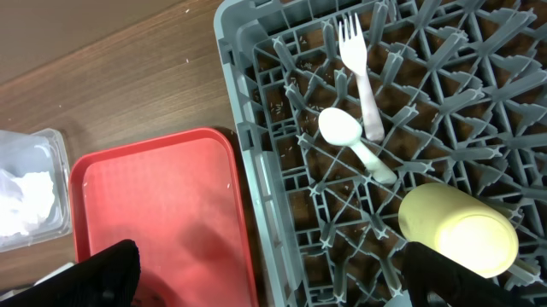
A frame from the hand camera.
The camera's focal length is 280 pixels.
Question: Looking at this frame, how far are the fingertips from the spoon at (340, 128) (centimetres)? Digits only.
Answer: 16.9

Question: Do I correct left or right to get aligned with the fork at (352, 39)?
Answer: right

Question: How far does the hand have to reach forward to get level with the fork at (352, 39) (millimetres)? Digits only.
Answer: 217

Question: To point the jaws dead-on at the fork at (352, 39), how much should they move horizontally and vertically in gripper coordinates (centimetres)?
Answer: right by 7.7 / up by 6.0

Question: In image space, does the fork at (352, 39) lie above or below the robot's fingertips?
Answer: above

